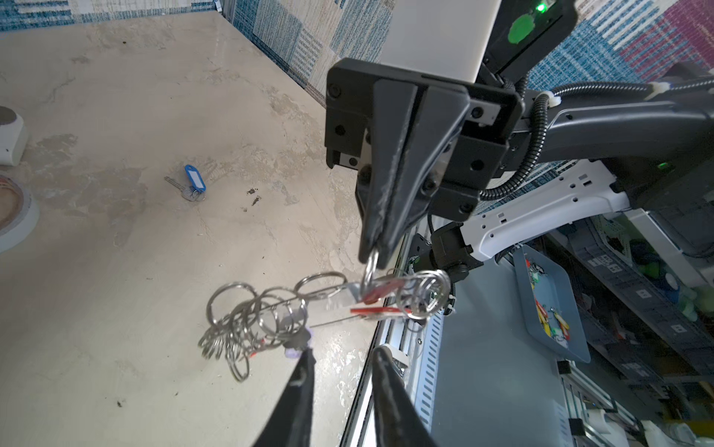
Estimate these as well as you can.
the blue-tagged key forward distance from tips along the tool axis ... 32.4 centimetres
L/R of the blue-tagged key w.r.t. gripper ... Left
